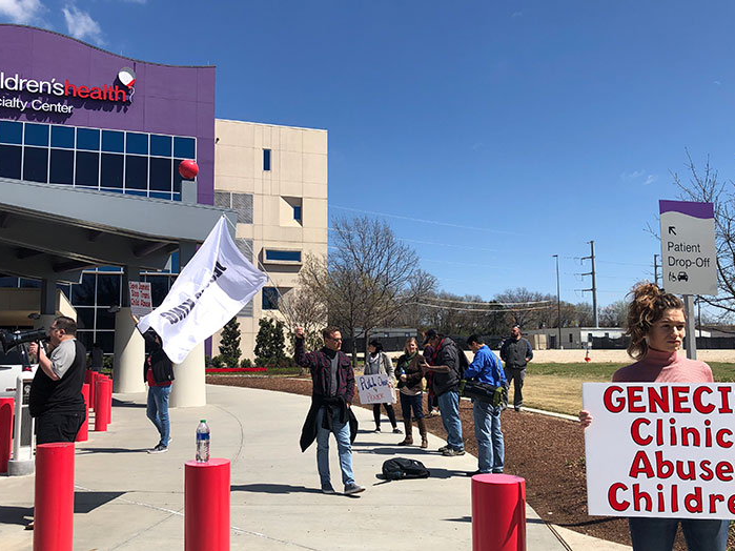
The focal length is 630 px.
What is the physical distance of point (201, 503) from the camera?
14.4ft

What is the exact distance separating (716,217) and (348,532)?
10967 mm

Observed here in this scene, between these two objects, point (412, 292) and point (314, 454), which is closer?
point (314, 454)

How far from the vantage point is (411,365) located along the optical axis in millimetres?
10598

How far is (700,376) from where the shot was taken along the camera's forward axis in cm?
350

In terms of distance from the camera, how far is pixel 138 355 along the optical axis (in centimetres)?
2072

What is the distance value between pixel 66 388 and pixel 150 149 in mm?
31758

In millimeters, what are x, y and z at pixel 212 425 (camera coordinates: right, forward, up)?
(-3174, 12856, -3076)

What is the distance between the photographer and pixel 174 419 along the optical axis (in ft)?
44.9

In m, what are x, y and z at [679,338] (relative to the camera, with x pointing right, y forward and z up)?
(1.71, 3.45, -0.34)

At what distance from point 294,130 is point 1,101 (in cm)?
1739

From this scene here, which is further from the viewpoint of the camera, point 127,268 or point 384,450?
point 127,268

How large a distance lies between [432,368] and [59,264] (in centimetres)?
1897

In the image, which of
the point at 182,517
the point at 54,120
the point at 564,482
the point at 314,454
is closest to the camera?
the point at 182,517

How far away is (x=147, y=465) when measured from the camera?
873 cm

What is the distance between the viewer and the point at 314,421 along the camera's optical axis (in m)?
7.14

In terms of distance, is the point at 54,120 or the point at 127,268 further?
the point at 54,120

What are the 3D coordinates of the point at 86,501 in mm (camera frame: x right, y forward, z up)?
(-3039, 6771, -2441)

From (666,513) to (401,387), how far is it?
744 centimetres

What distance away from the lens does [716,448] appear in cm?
341

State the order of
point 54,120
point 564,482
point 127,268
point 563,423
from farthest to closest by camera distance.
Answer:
1. point 54,120
2. point 127,268
3. point 563,423
4. point 564,482

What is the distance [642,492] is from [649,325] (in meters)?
0.91

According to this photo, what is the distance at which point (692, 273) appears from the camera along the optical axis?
6097mm
